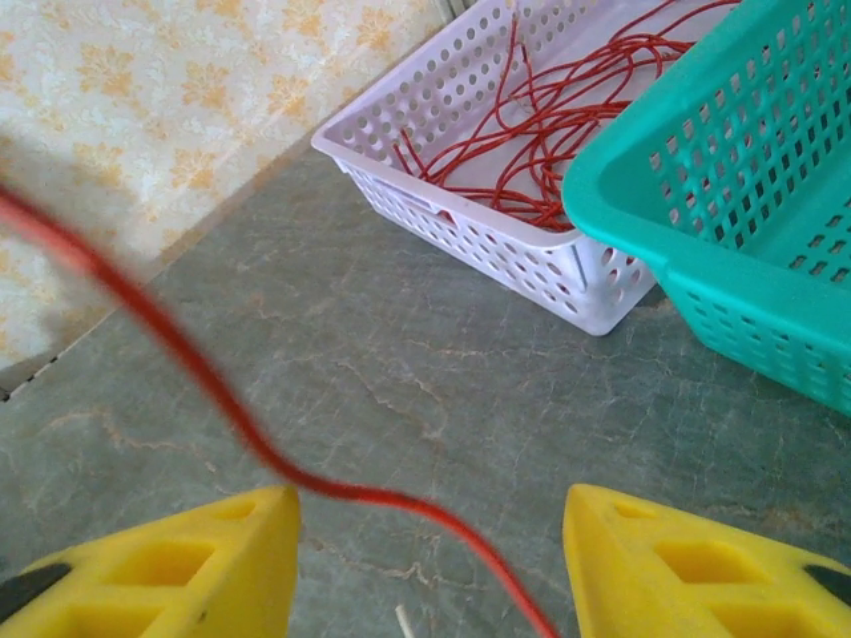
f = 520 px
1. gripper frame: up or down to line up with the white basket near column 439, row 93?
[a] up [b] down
a
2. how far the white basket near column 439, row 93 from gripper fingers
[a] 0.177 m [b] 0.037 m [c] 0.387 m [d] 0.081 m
c
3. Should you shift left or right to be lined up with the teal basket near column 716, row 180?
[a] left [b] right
b
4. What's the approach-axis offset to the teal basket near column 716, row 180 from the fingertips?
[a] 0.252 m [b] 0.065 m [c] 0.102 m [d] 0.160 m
d
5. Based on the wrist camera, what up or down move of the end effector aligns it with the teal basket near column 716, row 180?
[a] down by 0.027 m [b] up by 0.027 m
b
